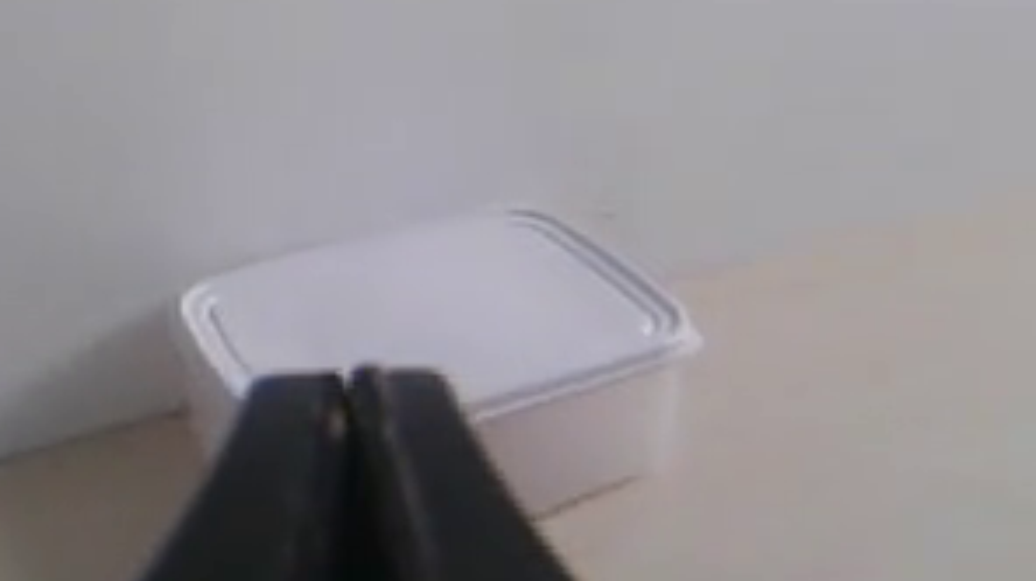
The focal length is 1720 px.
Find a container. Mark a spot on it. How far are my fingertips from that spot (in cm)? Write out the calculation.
Where the fingertips would meet: at (353, 497), depth: about 12.0 cm
Container: at (460, 330), depth: about 66.1 cm
Ahead = object depth - fingertip depth = 66.1 - 12.0 = 54.1 cm
Right of the fingertips: about 4.8 cm
Down from the fingertips: about 8.1 cm
Distance = sqrt(ahead^2 + right^2 + down^2) = sqrt(54.1^2 + 4.8^2 + 8.1^2) = 54.9 cm
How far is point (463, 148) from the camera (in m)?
0.73
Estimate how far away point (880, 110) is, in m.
0.82
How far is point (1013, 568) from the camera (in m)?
0.62
